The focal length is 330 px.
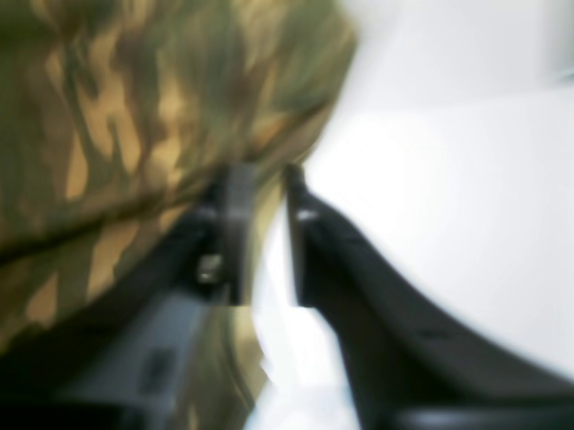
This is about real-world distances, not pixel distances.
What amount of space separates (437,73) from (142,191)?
21.6 centimetres

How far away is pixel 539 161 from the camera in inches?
10.49

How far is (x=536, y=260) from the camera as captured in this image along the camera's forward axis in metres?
0.265

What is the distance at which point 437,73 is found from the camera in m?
0.242

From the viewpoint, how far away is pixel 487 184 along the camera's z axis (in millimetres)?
251

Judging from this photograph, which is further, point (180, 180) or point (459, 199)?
point (459, 199)

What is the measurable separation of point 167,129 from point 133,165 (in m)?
0.025

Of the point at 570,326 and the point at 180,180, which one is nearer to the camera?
the point at 180,180

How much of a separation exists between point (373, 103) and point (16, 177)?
0.698ft

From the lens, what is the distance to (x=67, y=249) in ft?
0.507

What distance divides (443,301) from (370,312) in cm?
20.3

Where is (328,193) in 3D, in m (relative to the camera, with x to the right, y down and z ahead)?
(0.026, -0.014, 0.213)

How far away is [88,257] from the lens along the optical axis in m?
0.156

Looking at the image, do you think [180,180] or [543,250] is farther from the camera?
[543,250]

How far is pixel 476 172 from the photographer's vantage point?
9.78 inches

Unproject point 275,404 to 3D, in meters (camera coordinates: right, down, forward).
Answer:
(-0.007, 0.114, 0.196)

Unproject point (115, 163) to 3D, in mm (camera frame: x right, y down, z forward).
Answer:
(-88, -26, 161)

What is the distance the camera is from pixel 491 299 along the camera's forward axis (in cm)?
25.1

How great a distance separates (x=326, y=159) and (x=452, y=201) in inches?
3.91

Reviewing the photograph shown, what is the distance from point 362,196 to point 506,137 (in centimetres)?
12.9

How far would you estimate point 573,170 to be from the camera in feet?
0.908
